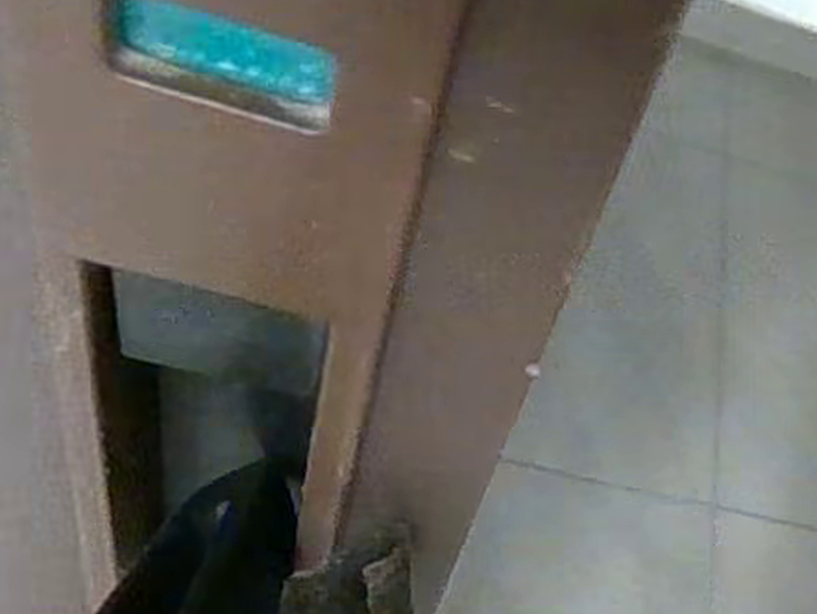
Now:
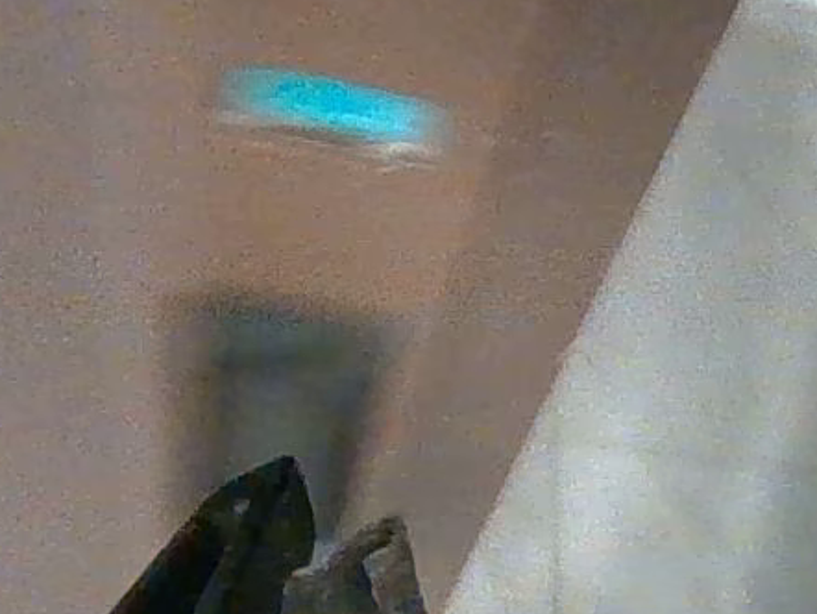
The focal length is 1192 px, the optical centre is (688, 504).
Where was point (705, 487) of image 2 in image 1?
out of view
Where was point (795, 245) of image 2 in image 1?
out of view
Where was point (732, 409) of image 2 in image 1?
out of view
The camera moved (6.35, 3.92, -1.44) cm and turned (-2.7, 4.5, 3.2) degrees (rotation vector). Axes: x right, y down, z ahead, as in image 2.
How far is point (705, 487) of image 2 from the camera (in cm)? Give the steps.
Match in image 1: out of view, so can't triangulate
Estimated depth ≈ 141.1 cm
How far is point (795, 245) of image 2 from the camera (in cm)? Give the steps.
Match in image 1: out of view, so can't triangulate
Estimated depth ≈ 159.6 cm
